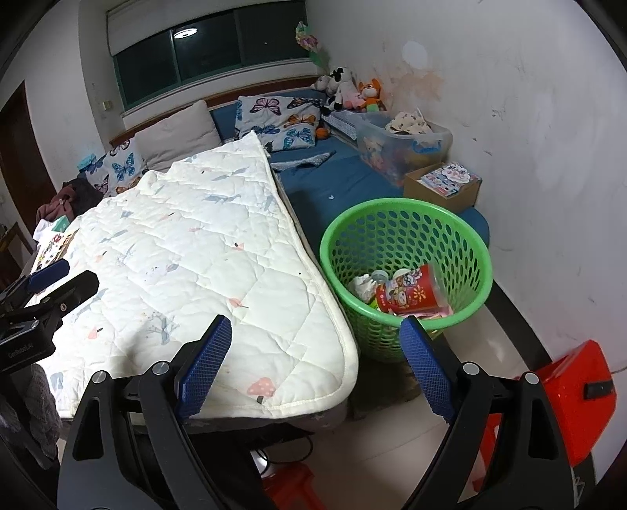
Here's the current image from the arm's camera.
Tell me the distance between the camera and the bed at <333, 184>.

approx. 103.8 cm

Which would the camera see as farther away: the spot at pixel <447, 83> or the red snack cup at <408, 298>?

the spot at pixel <447, 83>

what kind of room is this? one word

Bedroom

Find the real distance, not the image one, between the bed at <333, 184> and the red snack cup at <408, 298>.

approx. 76.8 cm

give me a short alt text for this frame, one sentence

Gripper arms in a cluttered room with a quilted mattress pad, stuffed toys and a green basket.

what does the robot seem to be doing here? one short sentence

It seems to be tidying up, possibly putting trash into a basket.

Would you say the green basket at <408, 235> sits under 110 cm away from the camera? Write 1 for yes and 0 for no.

1

